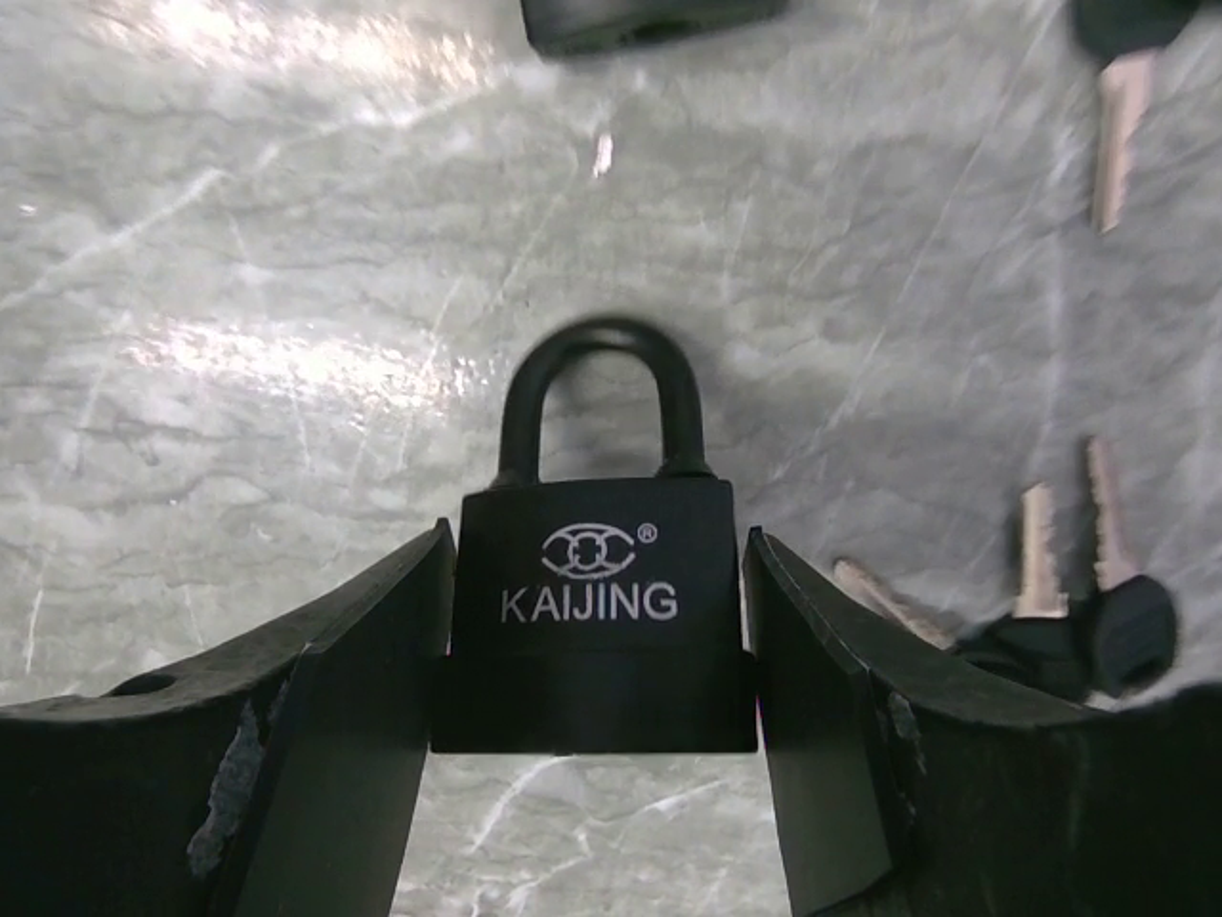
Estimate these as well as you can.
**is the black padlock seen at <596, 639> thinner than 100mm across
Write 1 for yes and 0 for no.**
1

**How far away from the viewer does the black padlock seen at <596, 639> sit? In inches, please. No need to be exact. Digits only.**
5

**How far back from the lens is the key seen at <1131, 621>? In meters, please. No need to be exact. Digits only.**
0.17

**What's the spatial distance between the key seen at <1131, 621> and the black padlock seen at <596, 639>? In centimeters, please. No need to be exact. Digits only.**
13

